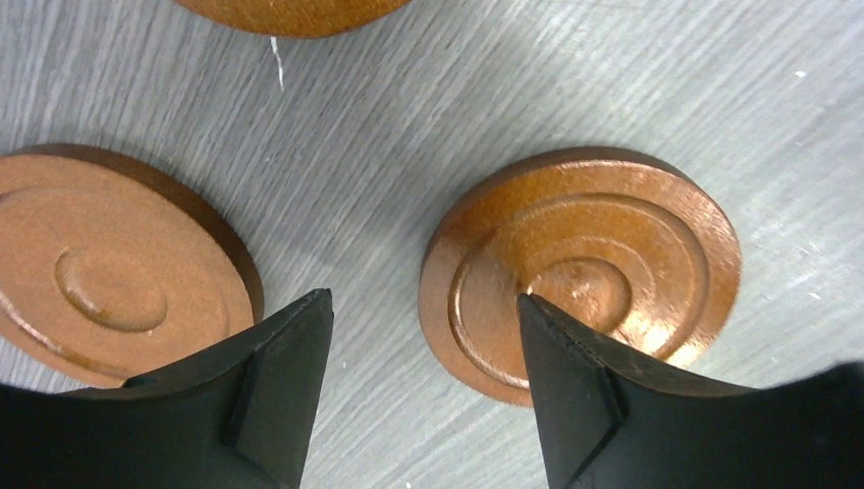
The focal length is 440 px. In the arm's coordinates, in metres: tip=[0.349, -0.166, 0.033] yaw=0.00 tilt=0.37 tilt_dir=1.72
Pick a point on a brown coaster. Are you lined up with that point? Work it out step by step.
Brown coaster: pixel (589, 229)
Where the gripper would land: (425, 290)
Error right in the picture ≈ 0.052 m
Error up in the picture ≈ 0.025 m
Picture right, in the arm's axes = (cos(yaw), sin(yaw)) = (cos(0.00), sin(0.00)) = (1.000, 0.000)
Picture up, in the arm's axes = (-sin(yaw), cos(yaw)) = (0.000, 1.000)
Move = error right * picture right + error up * picture up = 0.052 * (1.000, 0.000) + 0.025 * (0.000, 1.000) = (0.052, 0.025) m
Target = tip + move = (0.349, -0.166) + (0.052, 0.025) = (0.401, -0.141) m
Length of the move = sqrt(0.052^2 + 0.025^2) = 0.058 m
Lined up (within 0.02 m)? 0.058 >= 0.02, so no
